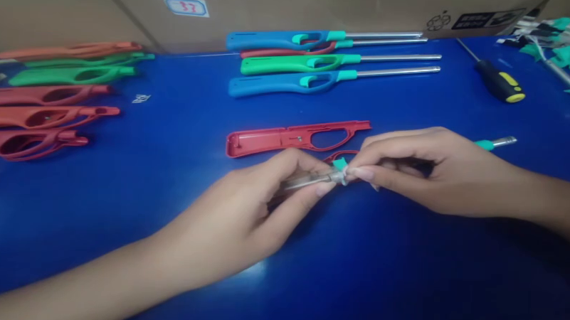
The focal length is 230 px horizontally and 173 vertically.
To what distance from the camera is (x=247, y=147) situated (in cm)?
24.1

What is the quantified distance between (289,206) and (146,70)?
31.7 cm

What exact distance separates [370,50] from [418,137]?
8.94 inches

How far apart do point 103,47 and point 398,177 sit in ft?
1.322

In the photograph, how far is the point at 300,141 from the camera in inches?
9.40

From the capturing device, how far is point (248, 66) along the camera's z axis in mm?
272

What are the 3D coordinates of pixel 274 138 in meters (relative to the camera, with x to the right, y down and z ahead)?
(-0.011, -0.030, 0.241)

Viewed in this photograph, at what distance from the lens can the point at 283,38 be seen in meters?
0.261

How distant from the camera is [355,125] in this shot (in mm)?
234

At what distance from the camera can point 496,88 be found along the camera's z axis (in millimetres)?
227

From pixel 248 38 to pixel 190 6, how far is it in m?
0.074

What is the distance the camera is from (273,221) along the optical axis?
0.531ft

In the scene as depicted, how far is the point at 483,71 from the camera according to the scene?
237 mm

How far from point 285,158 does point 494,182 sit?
0.451ft

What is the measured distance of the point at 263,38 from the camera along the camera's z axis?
262 mm

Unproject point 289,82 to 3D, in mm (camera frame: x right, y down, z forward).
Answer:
(5, -120, 255)

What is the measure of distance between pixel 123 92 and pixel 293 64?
221 mm

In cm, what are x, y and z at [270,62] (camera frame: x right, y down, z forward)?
(-2.0, -16.6, 27.2)
